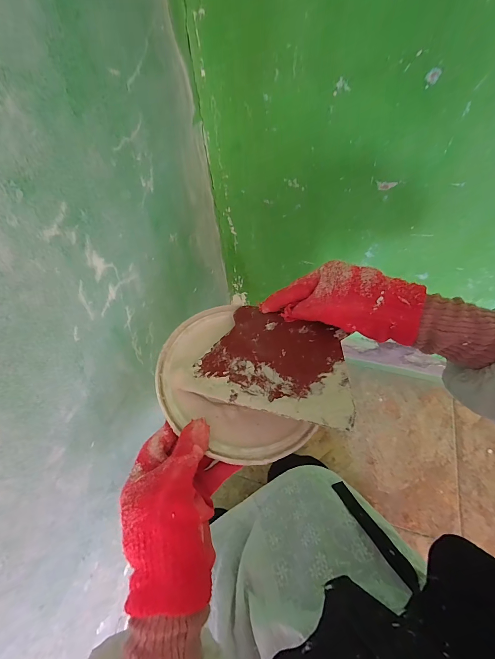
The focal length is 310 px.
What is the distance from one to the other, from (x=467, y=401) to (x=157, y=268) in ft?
1.406

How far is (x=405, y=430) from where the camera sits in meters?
0.848

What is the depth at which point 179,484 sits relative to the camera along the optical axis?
24.3cm

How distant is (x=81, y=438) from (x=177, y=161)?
42.1 cm

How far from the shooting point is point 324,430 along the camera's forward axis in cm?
86.6

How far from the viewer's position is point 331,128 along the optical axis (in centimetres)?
48.7

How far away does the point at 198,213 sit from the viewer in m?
0.584

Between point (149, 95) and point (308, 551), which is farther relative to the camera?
point (308, 551)

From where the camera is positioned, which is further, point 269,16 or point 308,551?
point 308,551

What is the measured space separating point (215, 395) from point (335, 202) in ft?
1.494

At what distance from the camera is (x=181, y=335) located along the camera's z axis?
1.141ft

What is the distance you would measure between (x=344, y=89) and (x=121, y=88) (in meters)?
0.301

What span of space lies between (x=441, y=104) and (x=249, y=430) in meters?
0.498

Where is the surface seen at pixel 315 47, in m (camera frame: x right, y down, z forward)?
(0.089, -0.373, 0.416)

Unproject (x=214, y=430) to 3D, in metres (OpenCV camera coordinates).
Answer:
(-0.032, 0.096, 0.297)

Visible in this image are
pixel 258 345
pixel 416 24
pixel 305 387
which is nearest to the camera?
pixel 305 387

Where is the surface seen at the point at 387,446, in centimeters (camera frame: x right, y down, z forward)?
(36.9, 31.0, 83.0)

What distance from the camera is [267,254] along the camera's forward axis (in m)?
0.736

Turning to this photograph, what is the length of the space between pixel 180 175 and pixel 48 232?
0.271m

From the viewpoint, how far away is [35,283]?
0.294 m

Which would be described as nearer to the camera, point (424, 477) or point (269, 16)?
point (269, 16)

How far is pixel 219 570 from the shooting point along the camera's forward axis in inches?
21.44

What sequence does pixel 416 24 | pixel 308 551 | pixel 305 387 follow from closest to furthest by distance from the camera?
pixel 305 387 → pixel 416 24 → pixel 308 551
